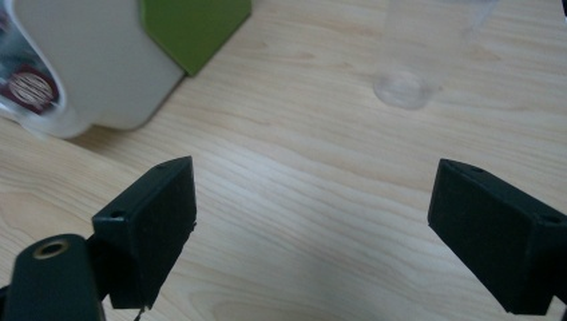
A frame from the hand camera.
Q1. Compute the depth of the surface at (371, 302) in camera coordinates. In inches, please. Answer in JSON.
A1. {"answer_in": 6}

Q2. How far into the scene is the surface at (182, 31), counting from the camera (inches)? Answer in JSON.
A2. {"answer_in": 9}

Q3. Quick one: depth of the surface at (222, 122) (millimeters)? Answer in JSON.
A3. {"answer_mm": 231}

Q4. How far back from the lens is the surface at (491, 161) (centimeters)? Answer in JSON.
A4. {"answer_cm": 21}

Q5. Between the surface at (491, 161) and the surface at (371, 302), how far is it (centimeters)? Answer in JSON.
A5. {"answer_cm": 14}

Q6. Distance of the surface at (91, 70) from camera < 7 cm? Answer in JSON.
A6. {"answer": false}

